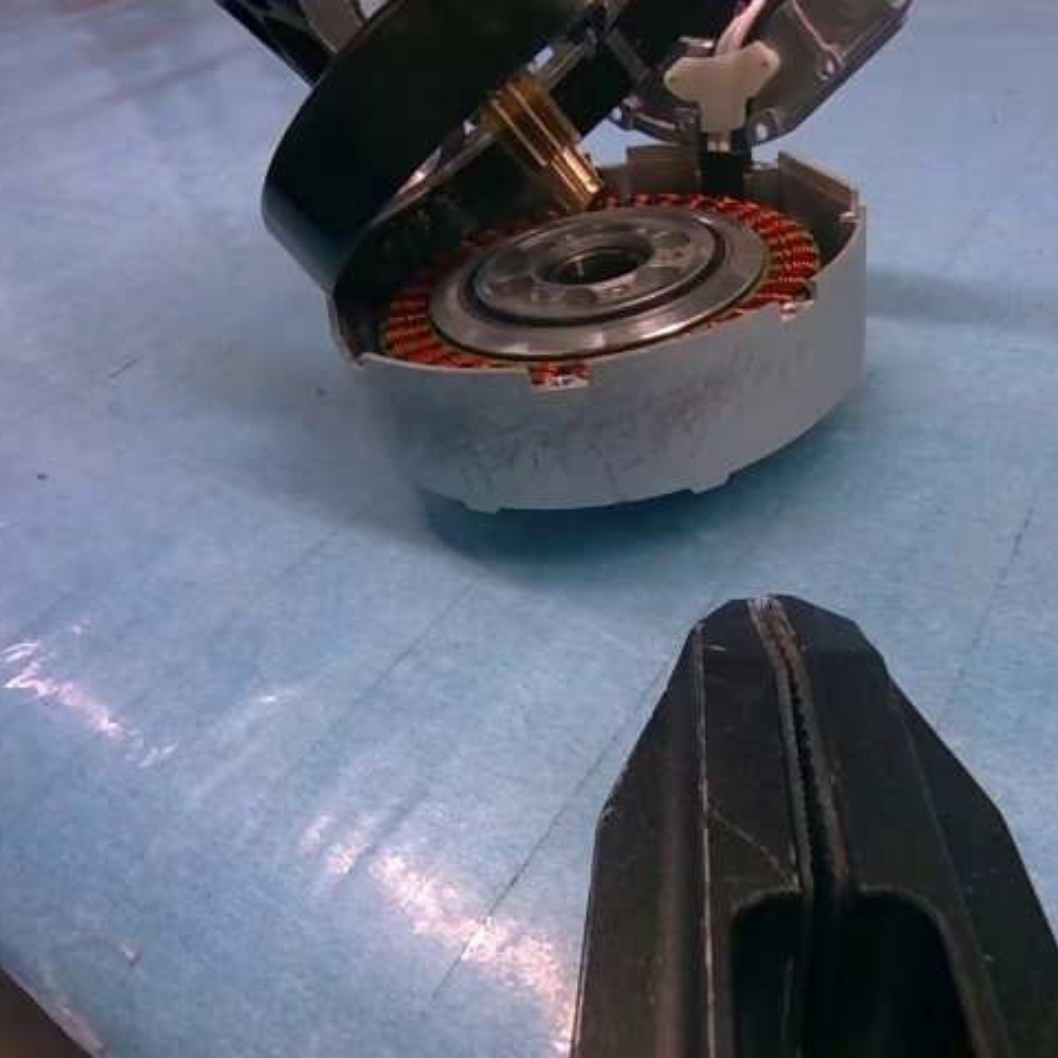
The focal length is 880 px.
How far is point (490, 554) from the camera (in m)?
0.152
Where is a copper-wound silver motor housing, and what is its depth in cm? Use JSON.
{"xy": [664, 417], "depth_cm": 12.7}
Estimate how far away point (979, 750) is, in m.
0.114
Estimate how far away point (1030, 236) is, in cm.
21.7
